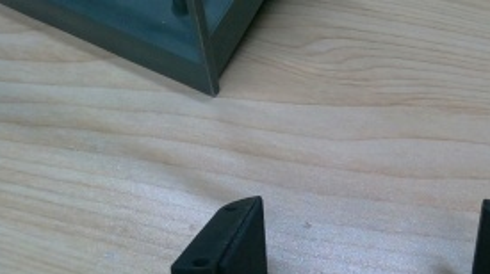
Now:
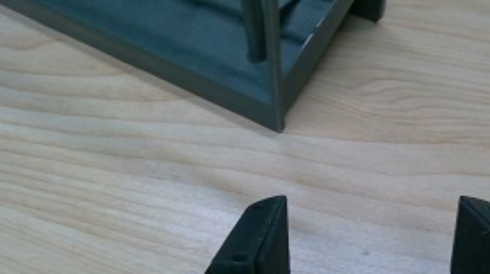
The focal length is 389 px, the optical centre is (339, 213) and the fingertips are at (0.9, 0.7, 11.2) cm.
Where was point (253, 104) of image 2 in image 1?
[182, 64]
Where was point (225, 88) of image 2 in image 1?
[150, 46]
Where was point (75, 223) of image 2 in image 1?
out of view
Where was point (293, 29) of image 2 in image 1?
out of view
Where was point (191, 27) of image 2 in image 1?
out of view
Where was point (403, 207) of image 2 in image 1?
[349, 174]
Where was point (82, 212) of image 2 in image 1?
out of view
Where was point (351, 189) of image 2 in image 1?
[293, 157]
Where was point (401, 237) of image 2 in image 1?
[347, 207]
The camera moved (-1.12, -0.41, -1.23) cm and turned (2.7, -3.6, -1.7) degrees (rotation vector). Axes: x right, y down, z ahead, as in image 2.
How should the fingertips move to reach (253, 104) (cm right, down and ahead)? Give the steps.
Same point in image 1: (182, 64)
Lens distortion: small
With the camera's turn undone = (182, 64) rotated by (-2.7, 3.6, 1.7) degrees = (216, 84)
Disparity in x = 216 − 253 = -37 px
Pixels from centre = 216 − 339 = -123 px
Depth = (focal length × move right − pixels from centre × move ahead) ÷ disparity = (389 × (-1.12) − (-123) × (-1.23)) ÷ (-37) = (-435.68 − 151.29) ÷ (-37) = -586.97 ÷ (-37) = 15.9 cm
Right of the camera = (x − centre x) × depth ÷ focal length = (253 − 339) × 15.9 ÷ 389 = -3.5 cm
Down from the camera = (y − centre y) × depth ÷ focal length = (104 − 213) × 15.9 ÷ 389 = -4.5 cm
Offset = (right, down, depth) − fingertips = (-3.5, -4.5, 15.9) − (0.9, 0.7, 11.2) = (-4.4, -5.2, 4.7) cm
Between the fingers? no
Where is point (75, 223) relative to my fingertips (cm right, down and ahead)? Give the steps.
Same point in image 1: out of view, so can't triangulate
Depth ≈ 13.0 cm
Right of the camera = (x − centre x) × depth ÷ focal length = (75 − 339) × 13.0 ÷ 389 = -8.8 cm
Down from the camera = (y − centre y) × depth ÷ focal length = (223 − 213) × 13.0 ÷ 389 = 0.3 cm
Offset = (right, down, depth) − fingertips = (-8.8, 0.3, 13.0) − (0.9, 0.7, 11.2) = (-9.7, -0.4, 1.8) cm
Between the fingers? no
